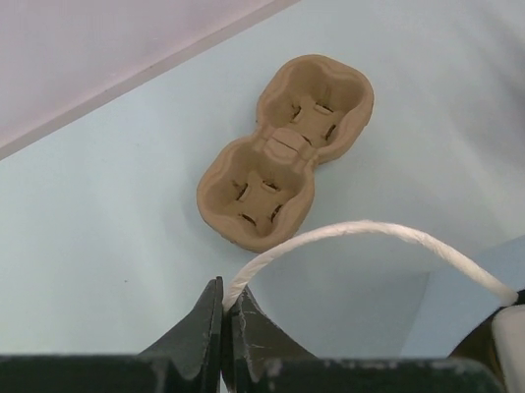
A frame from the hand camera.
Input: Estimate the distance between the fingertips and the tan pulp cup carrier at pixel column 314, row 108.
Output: roughly 33.2 centimeters
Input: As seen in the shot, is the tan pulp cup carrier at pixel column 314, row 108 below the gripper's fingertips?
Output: no
